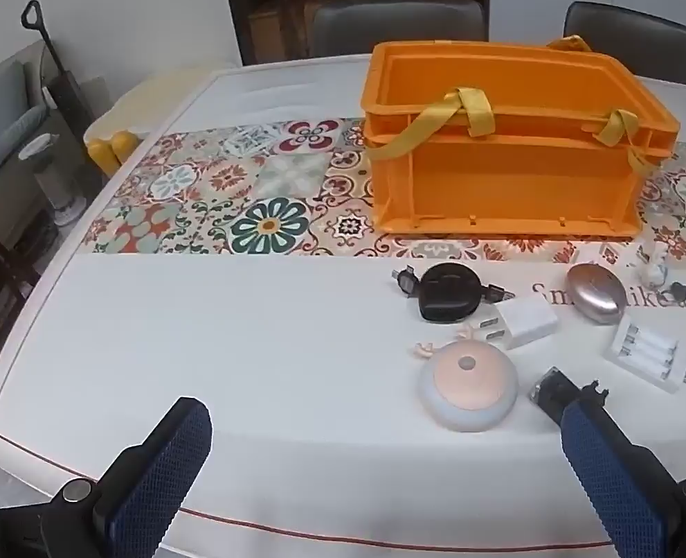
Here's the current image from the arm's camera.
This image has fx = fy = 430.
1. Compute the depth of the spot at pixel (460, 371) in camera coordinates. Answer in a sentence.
From the lens, the spot at pixel (460, 371) is about 287 millimeters away.
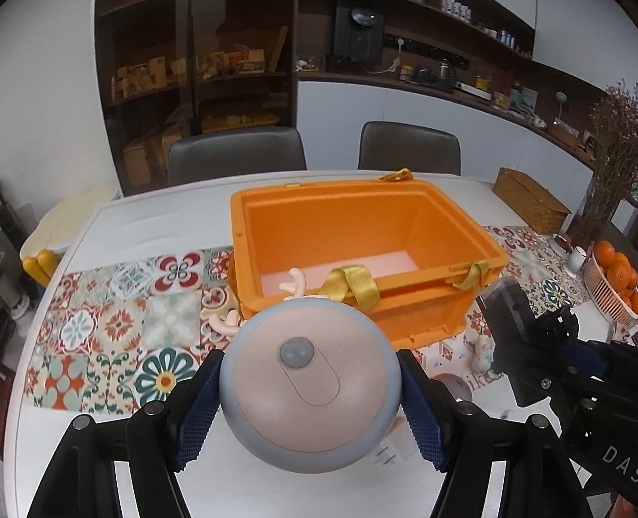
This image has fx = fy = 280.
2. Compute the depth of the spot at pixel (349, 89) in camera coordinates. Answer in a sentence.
From the lens, the spot at pixel (349, 89) is about 1000 millimeters away.
